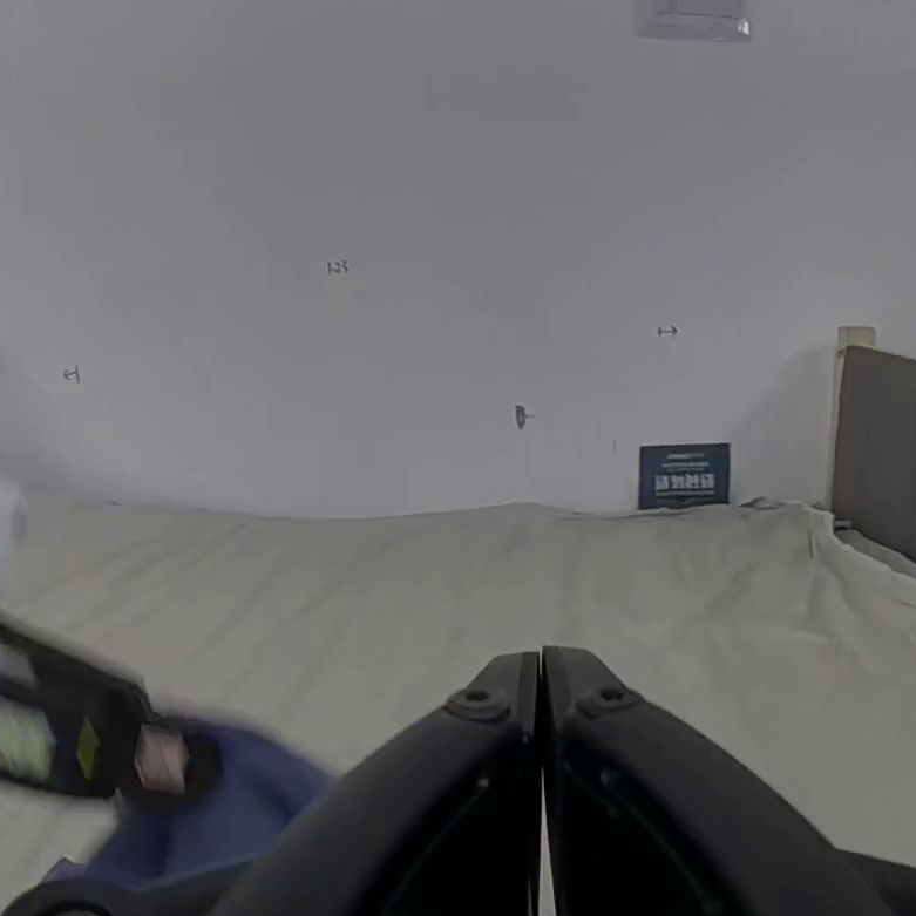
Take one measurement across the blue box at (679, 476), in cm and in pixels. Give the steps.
True size ≈ 17.9 cm
Edges: (640, 478), (730, 475)
Apparent size = √((730 − 640)² + (478 − 475)²) = 90 px
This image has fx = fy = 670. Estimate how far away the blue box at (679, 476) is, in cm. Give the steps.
Depth = focal length × true size ÷ apparent size = 670 × 17.9 ÷ 90 = 133.3 cm
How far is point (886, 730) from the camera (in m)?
0.518
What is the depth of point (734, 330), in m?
1.228
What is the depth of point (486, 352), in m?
1.224
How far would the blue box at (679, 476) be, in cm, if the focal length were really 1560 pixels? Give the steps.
Depth = focal length × true size ÷ apparent size = 1560 × 17.9 ÷ 90 = 310.3 cm
